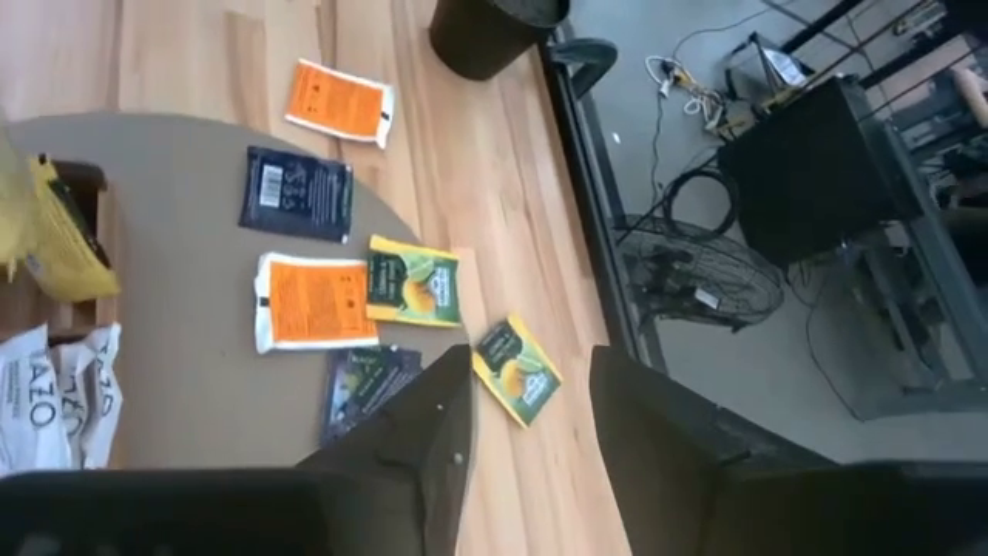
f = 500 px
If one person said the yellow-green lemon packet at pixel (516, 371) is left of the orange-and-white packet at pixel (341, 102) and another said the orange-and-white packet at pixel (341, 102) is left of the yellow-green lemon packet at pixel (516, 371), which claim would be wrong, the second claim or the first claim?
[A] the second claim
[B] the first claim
B
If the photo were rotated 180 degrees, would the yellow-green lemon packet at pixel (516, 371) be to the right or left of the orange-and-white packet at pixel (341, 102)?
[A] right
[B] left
B
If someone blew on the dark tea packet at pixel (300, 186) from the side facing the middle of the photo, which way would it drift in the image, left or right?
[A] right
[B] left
B
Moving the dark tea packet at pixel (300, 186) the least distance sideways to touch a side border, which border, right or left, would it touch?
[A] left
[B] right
A
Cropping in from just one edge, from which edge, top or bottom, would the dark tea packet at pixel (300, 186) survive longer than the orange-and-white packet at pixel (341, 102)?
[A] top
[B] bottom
A
